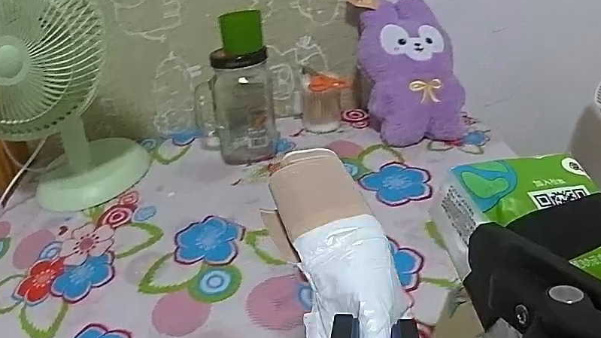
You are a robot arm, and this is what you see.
Query: From the camera's view, the purple plush bunny is on which side of the green fan: left or right? Format: JSON
Result: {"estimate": "right"}
Query: Imagine a barrier running down the left edge of the frame. Which would be nearer to it sideways, the green fan or the purple plush bunny? Format: JSON
Result: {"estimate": "the green fan"}
Query: If both were the same real size, which would look bigger in the photo: the green fan or the purple plush bunny? Format: JSON
Result: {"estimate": "the green fan"}
